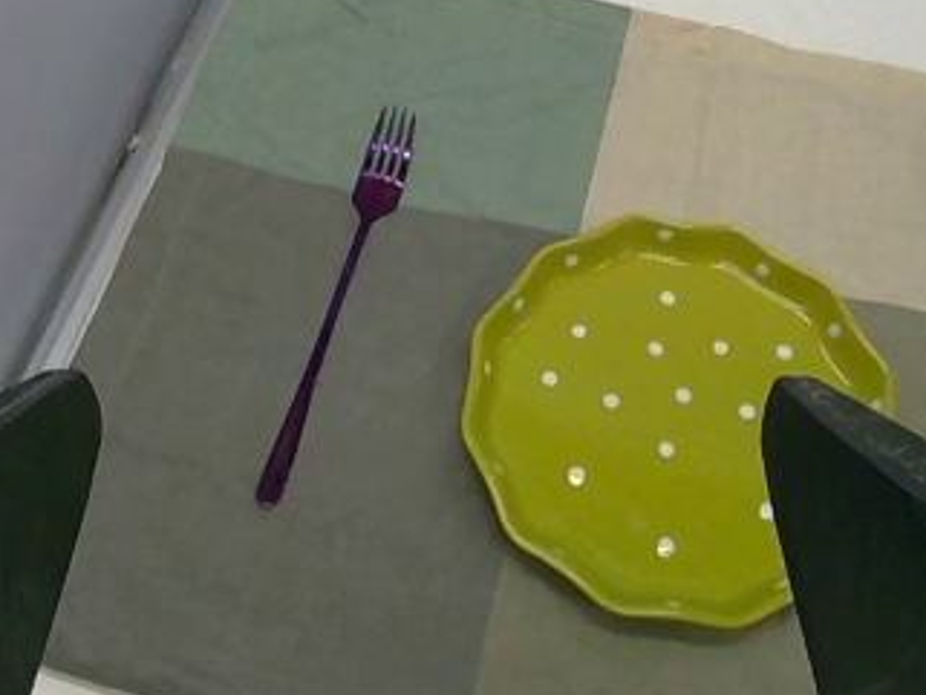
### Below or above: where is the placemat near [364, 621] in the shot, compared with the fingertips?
below

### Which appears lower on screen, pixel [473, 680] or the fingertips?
pixel [473, 680]

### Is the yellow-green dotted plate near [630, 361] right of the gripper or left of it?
right

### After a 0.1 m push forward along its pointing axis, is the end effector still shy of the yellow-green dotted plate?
yes

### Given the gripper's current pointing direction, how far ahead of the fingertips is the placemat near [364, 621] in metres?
0.099 m

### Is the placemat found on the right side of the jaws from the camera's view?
no

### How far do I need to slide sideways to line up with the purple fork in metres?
0.039 m to the left

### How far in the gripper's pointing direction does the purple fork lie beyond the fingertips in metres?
0.337 m

